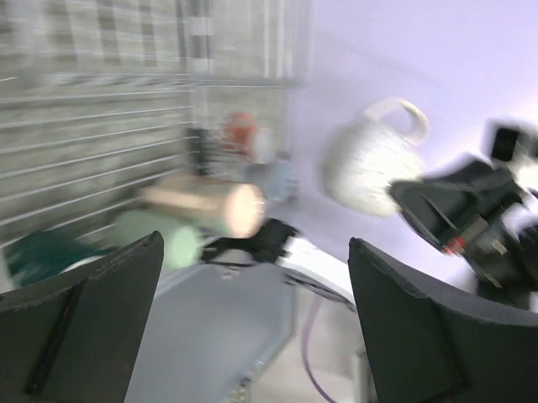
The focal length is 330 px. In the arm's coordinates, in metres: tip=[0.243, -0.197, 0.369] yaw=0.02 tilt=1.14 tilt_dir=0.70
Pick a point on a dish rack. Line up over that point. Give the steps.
Dish rack: pixel (107, 80)
Spot straight below the gripper: left of the image
Offset right in the image ~ 0.168 m
Offset up in the image ~ 0.099 m
Image right, in the arm's axes = (cos(yaw), sin(yaw)) = (cos(0.02), sin(0.02)) = (1.000, 0.020)
Image up, in the arm's axes = (-sin(yaw), cos(yaw)) = (-0.020, 1.000)
Move = offset right * image right + offset up * image up = 0.168 * (1.000, 0.020) + 0.099 * (-0.020, 1.000) = (0.166, 0.102) m
New position = tip + move = (0.243, -0.197) + (0.166, 0.102) = (0.409, -0.095) m
Length of the move = sqrt(0.166**2 + 0.102**2) = 0.195 m
Lined up to begin with (within 0.02 m)? 0.195 >= 0.02, so no
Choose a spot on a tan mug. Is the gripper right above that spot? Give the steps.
Tan mug: pixel (227, 209)
Spot straight below the gripper: left of the image
Offset right in the image ~ 0.197 m
Offset up in the image ~ -0.062 m
Image right, in the arm's axes = (cos(yaw), sin(yaw)) = (cos(0.02), sin(0.02)) = (1.000, 0.020)
Image up, in the arm's axes = (-sin(yaw), cos(yaw)) = (-0.020, 1.000)
Move = offset right * image right + offset up * image up = 0.197 * (1.000, 0.020) + (-0.062) * (-0.020, 1.000) = (0.198, -0.058) m
New position = tip + move = (0.243, -0.197) + (0.198, -0.058) = (0.441, -0.255) m
Length of the move = sqrt(0.198**2 + (-0.058)**2) = 0.206 m
Lined up (within 0.02 m)? 0.206 >= 0.02, so no
